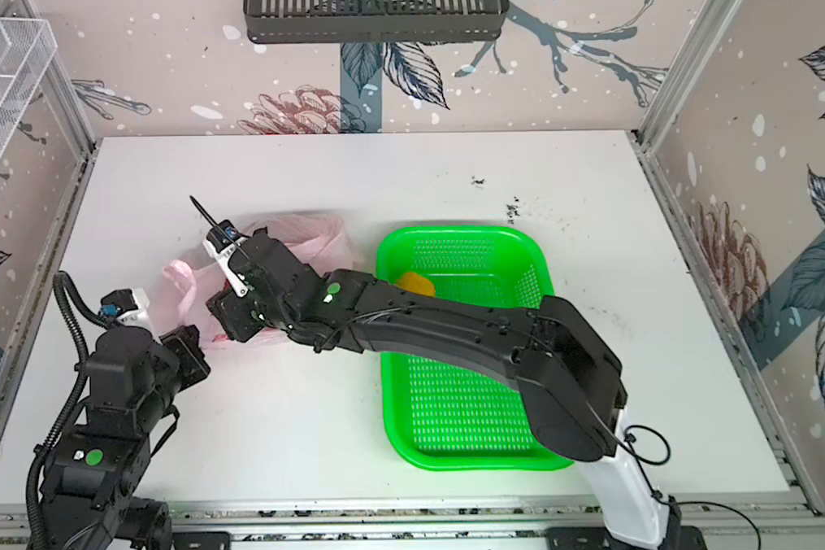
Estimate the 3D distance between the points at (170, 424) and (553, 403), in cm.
42.0
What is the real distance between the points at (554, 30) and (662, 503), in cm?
79.8
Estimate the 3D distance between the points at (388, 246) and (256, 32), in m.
0.403
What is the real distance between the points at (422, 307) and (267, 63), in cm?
71.4
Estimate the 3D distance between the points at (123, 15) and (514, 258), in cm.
80.9
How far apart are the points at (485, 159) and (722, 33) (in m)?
0.470
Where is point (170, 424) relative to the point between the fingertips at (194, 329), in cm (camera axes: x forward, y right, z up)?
-14.5, 0.7, -7.4
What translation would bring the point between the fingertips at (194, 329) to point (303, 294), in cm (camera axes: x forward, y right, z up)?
-15.1, 15.9, 7.4
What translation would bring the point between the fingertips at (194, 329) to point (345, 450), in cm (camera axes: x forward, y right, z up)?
8.0, 21.0, -20.2
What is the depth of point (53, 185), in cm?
119.9
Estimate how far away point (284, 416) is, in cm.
90.3
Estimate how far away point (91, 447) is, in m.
0.569
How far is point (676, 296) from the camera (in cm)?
102.2
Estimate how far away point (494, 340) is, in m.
0.530
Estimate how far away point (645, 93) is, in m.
1.227
